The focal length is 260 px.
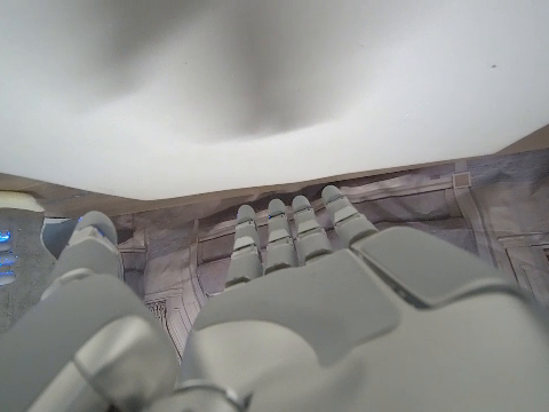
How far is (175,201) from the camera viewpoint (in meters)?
0.614

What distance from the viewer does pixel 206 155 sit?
0.968 feet

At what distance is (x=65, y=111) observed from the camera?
0.599ft

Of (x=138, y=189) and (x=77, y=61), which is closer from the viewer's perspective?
(x=77, y=61)

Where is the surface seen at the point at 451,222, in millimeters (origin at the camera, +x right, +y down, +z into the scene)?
(298, 27, 463)

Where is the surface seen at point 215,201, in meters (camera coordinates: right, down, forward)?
(-0.156, -0.009, 0.656)

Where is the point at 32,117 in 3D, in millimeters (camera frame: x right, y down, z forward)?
(-189, -63, 186)

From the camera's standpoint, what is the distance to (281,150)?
0.298m

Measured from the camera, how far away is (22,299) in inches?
27.41

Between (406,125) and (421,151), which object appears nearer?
(406,125)

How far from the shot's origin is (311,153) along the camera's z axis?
0.318m

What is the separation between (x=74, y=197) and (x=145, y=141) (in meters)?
0.387

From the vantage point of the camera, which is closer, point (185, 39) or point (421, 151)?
point (185, 39)

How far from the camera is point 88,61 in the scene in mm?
138

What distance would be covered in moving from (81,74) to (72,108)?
0.045m

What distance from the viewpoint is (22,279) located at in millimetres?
701

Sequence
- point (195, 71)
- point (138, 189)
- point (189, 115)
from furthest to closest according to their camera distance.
1. point (138, 189)
2. point (189, 115)
3. point (195, 71)

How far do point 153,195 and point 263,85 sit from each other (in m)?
0.379

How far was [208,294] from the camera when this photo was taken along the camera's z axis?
0.605m

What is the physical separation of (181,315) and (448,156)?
0.611 m

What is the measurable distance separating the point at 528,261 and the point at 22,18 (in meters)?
0.604

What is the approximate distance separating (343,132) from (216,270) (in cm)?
43.7

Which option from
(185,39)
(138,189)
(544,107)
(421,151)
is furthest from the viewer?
(138,189)
